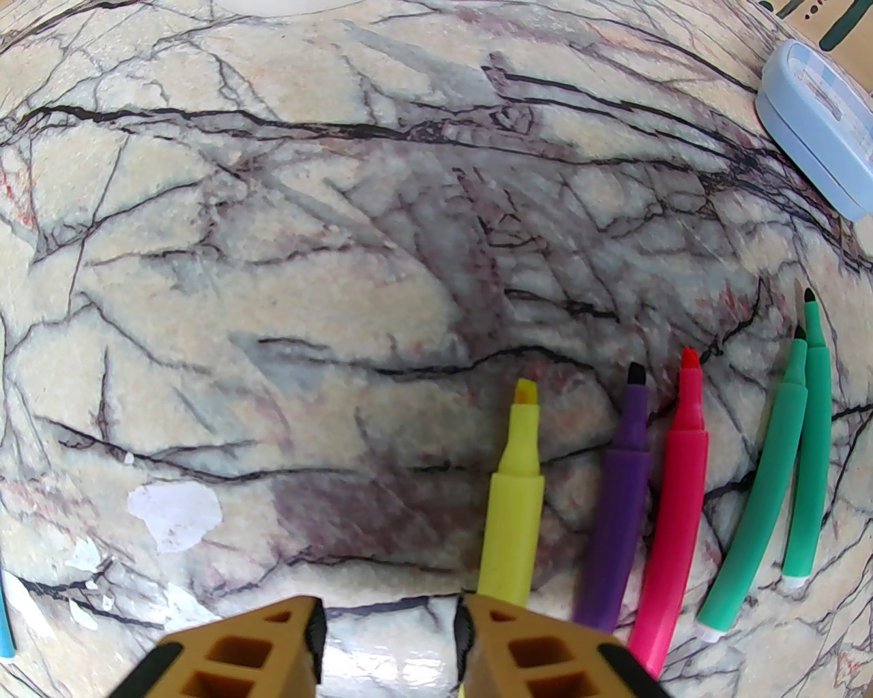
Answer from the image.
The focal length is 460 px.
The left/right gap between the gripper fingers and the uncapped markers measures 0.064 m right.
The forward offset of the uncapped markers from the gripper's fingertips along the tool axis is 0.024 m.
